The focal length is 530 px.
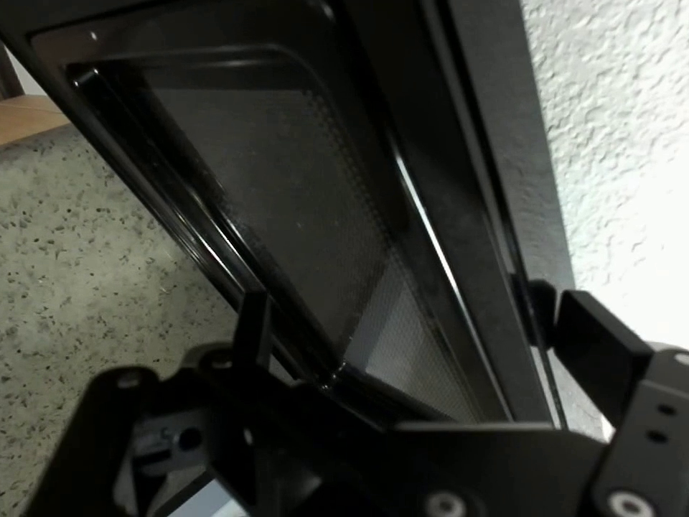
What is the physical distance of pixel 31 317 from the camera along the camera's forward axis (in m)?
0.318

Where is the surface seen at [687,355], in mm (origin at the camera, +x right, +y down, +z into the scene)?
(77, 22, 123)

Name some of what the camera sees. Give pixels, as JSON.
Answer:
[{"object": "door", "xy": [284, 187]}]

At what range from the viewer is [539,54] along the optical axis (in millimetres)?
247

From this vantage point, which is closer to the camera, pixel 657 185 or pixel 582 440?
pixel 582 440

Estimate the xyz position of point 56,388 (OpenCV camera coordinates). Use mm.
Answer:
(-191, 86, 339)

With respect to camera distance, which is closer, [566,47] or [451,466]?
[451,466]

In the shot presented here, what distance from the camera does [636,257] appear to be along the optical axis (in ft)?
0.854

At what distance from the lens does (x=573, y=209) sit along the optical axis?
0.890 feet

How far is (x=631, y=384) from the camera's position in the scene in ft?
0.419

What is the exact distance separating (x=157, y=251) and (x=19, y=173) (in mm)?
101

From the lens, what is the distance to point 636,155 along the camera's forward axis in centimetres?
23.9

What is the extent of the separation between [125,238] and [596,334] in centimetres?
30.0

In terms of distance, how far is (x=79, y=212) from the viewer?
1.059 ft

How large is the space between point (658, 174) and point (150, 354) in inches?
13.14

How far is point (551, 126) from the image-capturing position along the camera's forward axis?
259 mm

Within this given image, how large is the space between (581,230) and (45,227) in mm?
304
